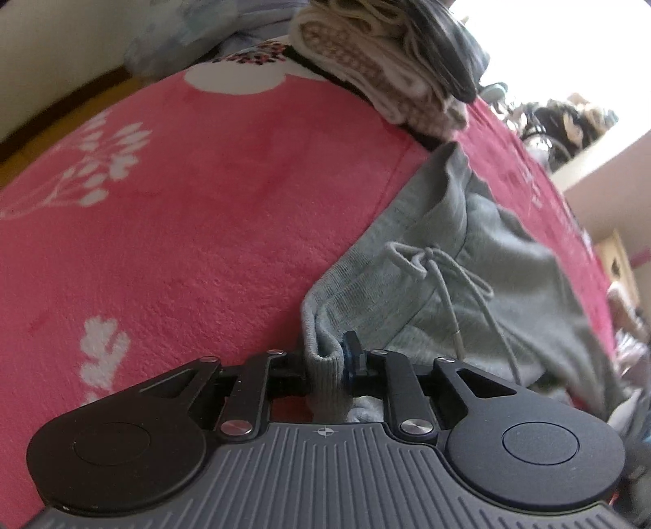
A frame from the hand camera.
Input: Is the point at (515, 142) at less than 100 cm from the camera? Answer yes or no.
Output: Yes.
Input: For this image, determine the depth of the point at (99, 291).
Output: 12.8 cm.
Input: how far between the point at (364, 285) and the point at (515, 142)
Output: 65.1 cm.
